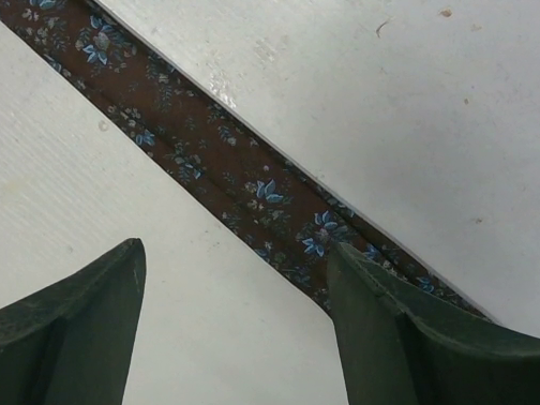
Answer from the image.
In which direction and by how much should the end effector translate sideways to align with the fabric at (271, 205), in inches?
Maybe 0.7 inches right.
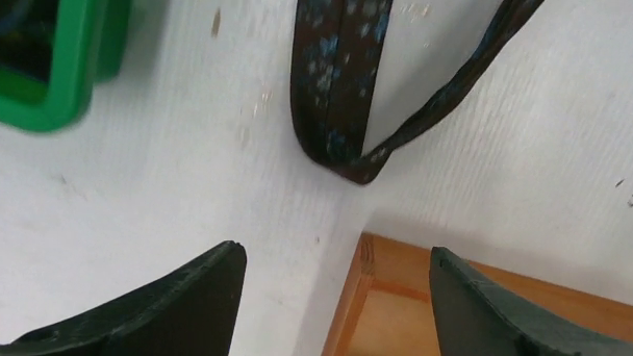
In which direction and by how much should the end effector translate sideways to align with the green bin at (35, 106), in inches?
Maybe 4.7 inches left.
